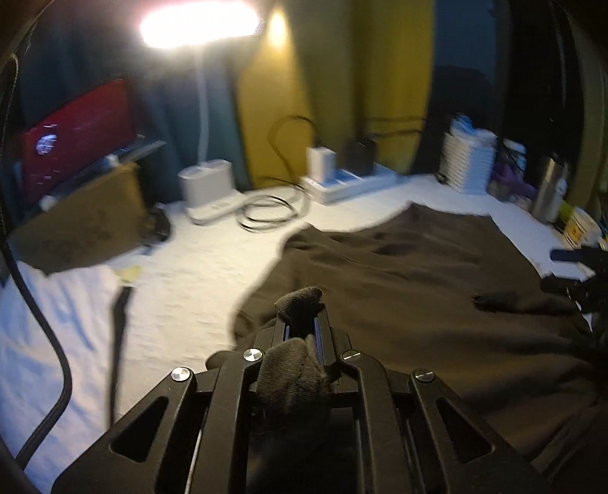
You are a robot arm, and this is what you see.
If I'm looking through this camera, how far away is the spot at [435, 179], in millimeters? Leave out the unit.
471
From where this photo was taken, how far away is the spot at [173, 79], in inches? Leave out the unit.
9.7
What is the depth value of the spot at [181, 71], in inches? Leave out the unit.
9.4
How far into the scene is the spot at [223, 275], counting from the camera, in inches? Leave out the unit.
10.6
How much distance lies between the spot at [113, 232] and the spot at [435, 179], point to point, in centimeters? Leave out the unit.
65.1
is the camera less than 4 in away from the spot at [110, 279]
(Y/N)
N
